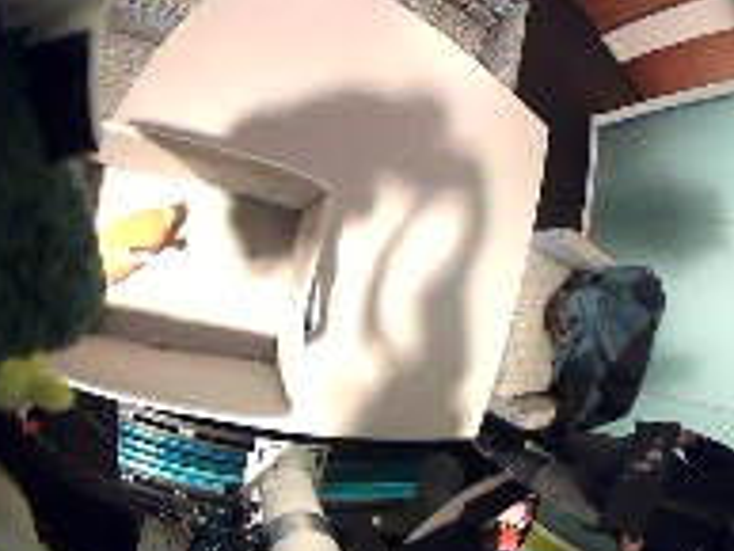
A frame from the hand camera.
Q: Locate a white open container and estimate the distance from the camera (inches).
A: [241, 256], 14.7 in
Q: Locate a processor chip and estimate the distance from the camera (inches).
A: Not found
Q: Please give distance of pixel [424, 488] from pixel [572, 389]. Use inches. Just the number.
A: 40.5
